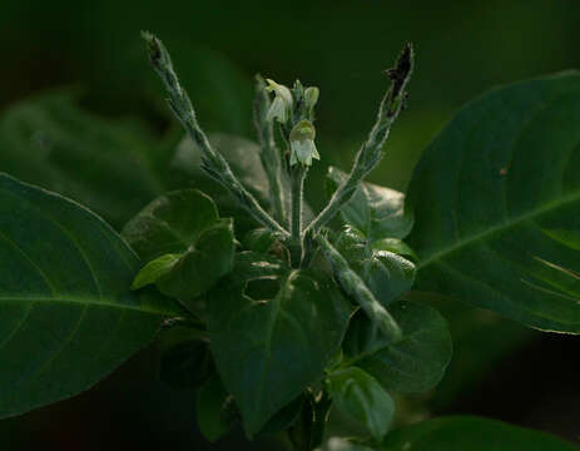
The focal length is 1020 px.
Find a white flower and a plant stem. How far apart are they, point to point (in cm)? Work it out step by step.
White flower: pixel (303, 143), depth ≈ 25.2 cm
Plant stem: pixel (201, 138), depth ≈ 24.8 cm
Offset in the image plane ≈ 2.5 cm
Depth offset = 25.2 - 24.8 = 0.4 cm
Straight-line distance = sqrt(offset in the image plane^2 + depth offset^2) = sqrt(2.5^2 + 0.4^2) = 2.5 cm
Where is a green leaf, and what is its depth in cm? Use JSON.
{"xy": [273, 332], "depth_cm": 23.6}
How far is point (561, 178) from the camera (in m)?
0.30
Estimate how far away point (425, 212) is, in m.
0.30
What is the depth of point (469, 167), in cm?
30.1
